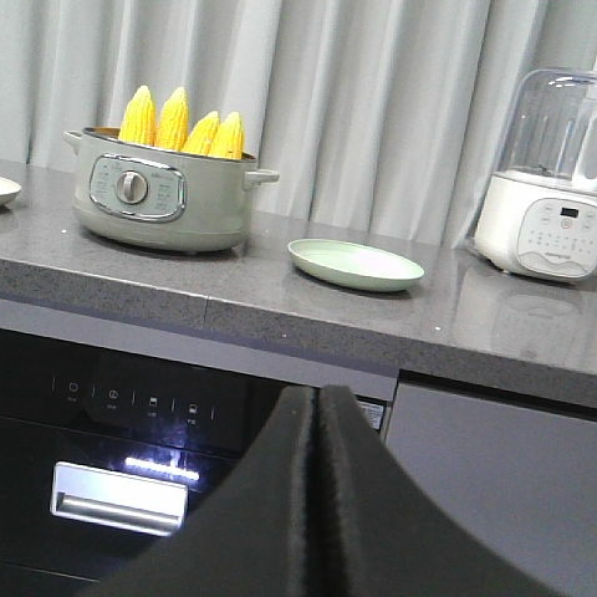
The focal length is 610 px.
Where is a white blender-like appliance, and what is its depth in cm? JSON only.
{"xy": [547, 205], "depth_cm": 105.4}
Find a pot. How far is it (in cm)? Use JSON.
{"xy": [143, 195], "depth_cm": 75.3}
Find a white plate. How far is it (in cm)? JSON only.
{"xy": [376, 279], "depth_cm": 79.3}
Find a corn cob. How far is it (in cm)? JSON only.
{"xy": [172, 131], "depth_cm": 92.0}
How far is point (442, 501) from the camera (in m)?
0.73
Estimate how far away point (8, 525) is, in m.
0.78
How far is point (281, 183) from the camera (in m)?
1.29
